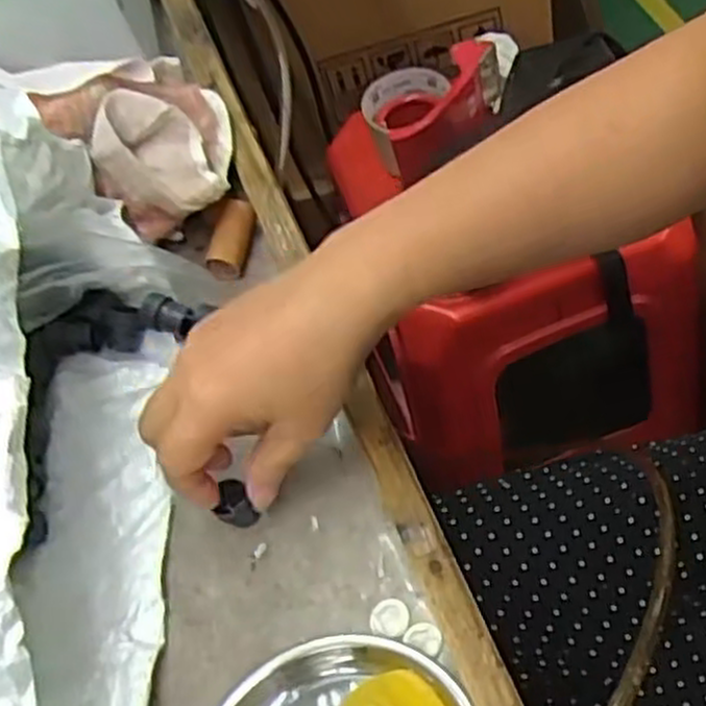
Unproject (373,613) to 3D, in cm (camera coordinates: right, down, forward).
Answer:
(1.3, 12.8, 39.5)

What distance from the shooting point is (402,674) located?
14.66 inches

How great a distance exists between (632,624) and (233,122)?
0.402 m

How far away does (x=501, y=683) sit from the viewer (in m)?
0.345

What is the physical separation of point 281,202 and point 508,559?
0.845ft

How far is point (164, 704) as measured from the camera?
0.402 meters

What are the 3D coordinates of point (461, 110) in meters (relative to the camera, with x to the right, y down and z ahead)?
(0.111, -0.227, 0.800)

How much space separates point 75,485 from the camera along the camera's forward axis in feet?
1.562

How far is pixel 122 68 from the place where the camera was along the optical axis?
0.540 meters

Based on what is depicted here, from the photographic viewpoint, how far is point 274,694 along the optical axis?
38.4 centimetres

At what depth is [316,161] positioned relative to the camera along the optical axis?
101.1 cm

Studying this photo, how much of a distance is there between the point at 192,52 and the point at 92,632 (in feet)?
1.342

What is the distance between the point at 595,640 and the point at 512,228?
25.6cm

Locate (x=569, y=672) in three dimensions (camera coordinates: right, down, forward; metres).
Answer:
(0.133, 0.196, 0.468)

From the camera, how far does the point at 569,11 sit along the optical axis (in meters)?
0.976

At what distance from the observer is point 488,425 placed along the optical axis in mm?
800

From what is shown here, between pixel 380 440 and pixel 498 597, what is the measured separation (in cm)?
13.4
